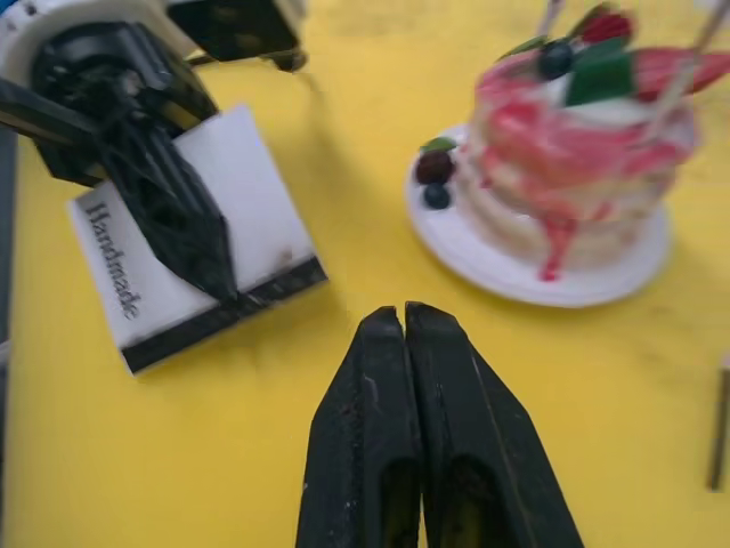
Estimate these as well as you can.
Looking through the camera, the spot at pixel (18, 35) is about 14.5 cm away.
Of the spot at pixel (645, 106) and the spot at pixel (646, 307), the more remote from the camera is the spot at pixel (646, 307).
Comparing the spot at pixel (429, 315) with the spot at pixel (603, 291), the nearer to the camera is the spot at pixel (429, 315).
Between the spot at pixel (399, 182) and the spot at pixel (426, 235), the more distant from the lens is the spot at pixel (399, 182).
